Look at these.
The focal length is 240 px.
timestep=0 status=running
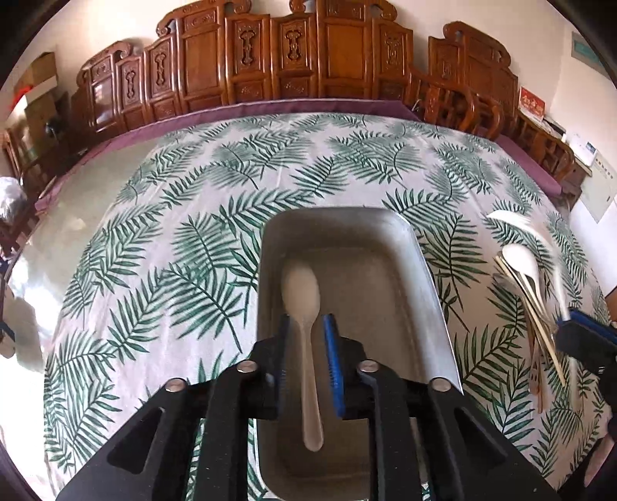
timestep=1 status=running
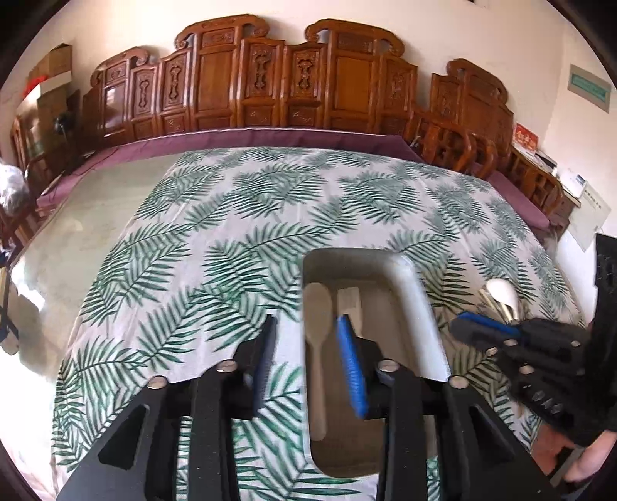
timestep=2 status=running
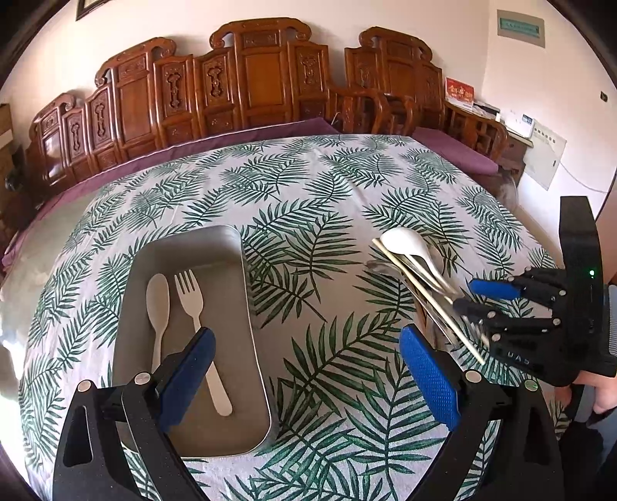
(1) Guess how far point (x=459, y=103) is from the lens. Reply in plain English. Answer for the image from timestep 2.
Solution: Depth: 112.5 cm.
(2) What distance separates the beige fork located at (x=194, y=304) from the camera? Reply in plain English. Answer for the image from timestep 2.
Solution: I'd say 22.1 cm.
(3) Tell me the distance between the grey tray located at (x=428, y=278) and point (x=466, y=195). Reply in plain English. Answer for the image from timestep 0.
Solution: Estimated: 25.3 cm.
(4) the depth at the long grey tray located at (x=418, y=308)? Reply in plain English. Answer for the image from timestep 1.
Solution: 21.7 cm or so.
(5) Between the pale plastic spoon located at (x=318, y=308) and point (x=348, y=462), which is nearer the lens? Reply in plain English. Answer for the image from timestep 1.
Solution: Point (x=348, y=462).
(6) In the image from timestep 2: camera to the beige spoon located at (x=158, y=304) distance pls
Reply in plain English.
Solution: It's roughly 20.8 cm from the lens.
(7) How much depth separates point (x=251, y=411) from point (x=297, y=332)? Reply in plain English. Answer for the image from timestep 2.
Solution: 5.2 cm.
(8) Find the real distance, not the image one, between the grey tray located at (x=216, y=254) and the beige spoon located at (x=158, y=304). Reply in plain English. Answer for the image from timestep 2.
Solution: They're about 8.6 cm apart.
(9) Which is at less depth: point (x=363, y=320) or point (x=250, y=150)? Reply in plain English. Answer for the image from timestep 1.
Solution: It's point (x=363, y=320).
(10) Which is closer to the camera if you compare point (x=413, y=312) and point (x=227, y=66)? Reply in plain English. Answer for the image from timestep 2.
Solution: Point (x=413, y=312), by the look of it.
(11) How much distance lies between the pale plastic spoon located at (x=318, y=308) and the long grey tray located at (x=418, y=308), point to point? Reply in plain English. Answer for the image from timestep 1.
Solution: Estimated: 10.3 cm.
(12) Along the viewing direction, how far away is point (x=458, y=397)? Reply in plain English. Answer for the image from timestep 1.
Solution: Maybe 6.1 cm.
